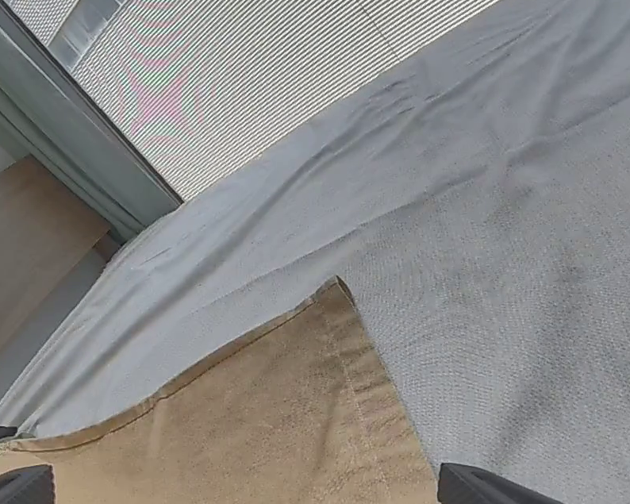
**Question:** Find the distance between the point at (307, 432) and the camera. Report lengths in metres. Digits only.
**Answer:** 0.216

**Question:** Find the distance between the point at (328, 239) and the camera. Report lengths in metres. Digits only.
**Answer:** 0.396

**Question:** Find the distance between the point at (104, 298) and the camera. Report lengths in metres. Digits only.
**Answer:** 0.893

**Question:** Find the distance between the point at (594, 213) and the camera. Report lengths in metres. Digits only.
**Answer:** 0.211

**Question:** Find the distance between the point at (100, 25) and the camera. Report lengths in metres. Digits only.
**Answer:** 1.037

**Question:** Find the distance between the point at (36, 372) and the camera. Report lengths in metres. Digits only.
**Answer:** 0.761

